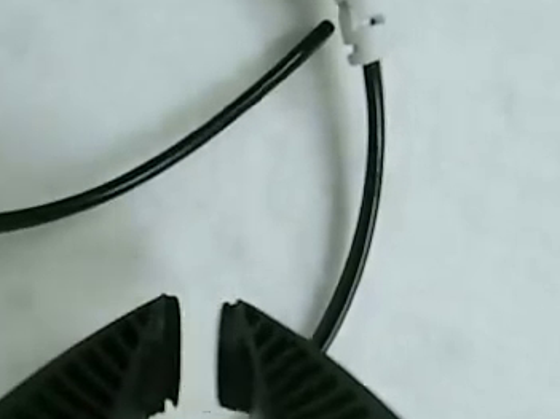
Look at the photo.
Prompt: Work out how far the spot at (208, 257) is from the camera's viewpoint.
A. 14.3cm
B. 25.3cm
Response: A

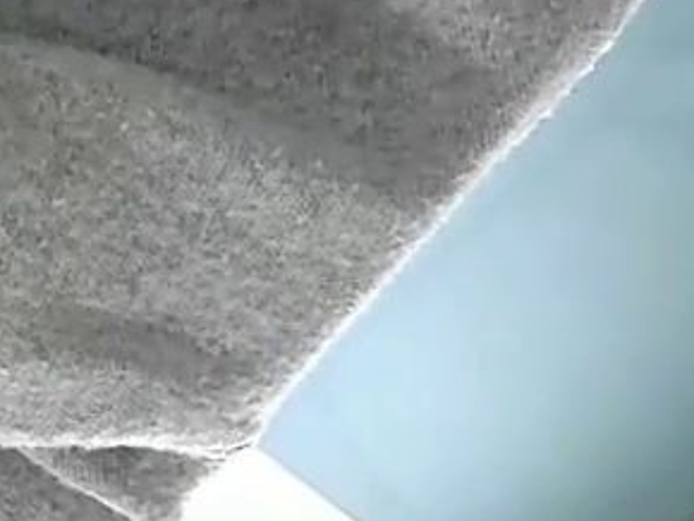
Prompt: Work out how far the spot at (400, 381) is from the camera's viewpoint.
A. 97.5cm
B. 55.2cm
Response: A

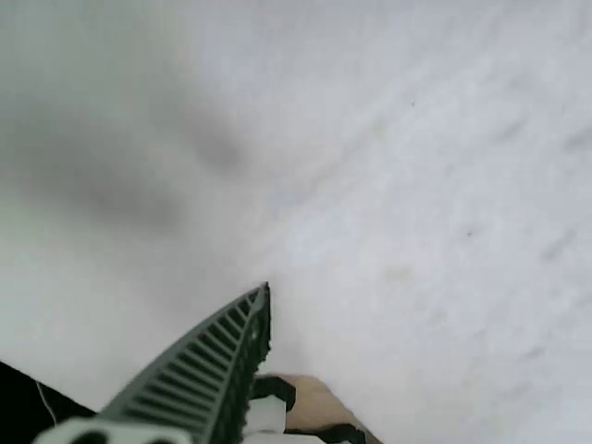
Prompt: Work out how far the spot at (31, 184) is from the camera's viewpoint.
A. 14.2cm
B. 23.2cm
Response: A

